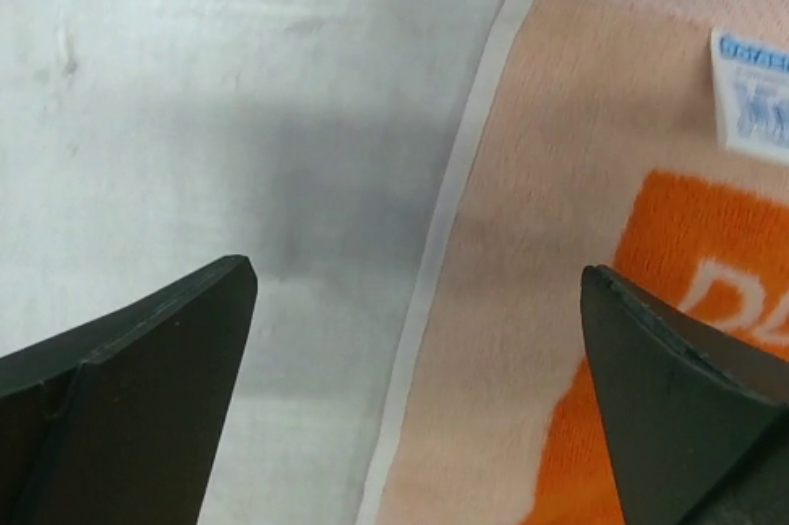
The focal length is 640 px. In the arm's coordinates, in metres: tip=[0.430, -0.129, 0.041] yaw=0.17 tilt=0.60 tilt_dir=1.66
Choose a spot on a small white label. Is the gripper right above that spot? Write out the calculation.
Small white label: pixel (783, 114)
Where the gripper would land: (413, 234)
Error right in the image ≈ 0.096 m
Error up in the image ≈ 0.034 m
Image right, in the arm's axes = (cos(yaw), sin(yaw)) = (cos(0.17), sin(0.17)) = (0.986, 0.169)
Image up, in the arm's axes = (-sin(yaw), cos(yaw)) = (-0.169, 0.986)
Move = error right · image right + error up · image up = 0.096 · (0.986, 0.169) + 0.034 · (-0.169, 0.986) = (0.089, 0.050) m
Target = tip + move = (0.430, -0.129) + (0.089, 0.050) = (0.519, -0.079) m
Length of the move = √(0.089² + 0.050²) = 0.102 m
Lined up (within 0.02 m)? 0.102 ≥ 0.02, so no
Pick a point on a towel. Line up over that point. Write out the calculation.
Towel: pixel (588, 159)
Where the gripper would land: (413, 234)
Error right in the image ≈ 0.048 m
Error up in the image ≈ 0.021 m
Image right, in the arm's axes = (cos(yaw), sin(yaw)) = (cos(0.17), sin(0.17)) = (0.986, 0.169)
Image up, in the arm's axes = (-sin(yaw), cos(yaw)) = (-0.169, 0.986)
Move = error right · image right + error up · image up = 0.048 · (0.986, 0.169) + 0.021 · (-0.169, 0.986) = (0.044, 0.029) m
Target = tip + move = (0.430, -0.129) + (0.044, 0.029) = (0.474, -0.100) m
Length of the move = √(0.044² + 0.029²) = 0.053 m
Already lined up (within 0.02 m)? 0.053 ≥ 0.02, so no
